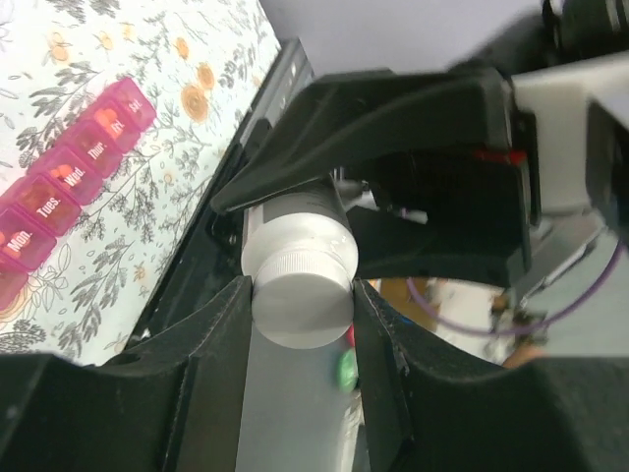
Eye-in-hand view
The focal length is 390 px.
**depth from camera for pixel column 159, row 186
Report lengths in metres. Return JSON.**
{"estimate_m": 0.36}

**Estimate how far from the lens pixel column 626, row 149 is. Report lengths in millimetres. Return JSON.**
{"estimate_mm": 118}

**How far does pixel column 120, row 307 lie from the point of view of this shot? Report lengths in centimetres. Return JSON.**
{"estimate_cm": 32}

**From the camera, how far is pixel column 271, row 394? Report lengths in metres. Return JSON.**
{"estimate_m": 0.51}

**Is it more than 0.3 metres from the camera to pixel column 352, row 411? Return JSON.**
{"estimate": true}

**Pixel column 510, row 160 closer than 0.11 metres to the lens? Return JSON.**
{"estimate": false}

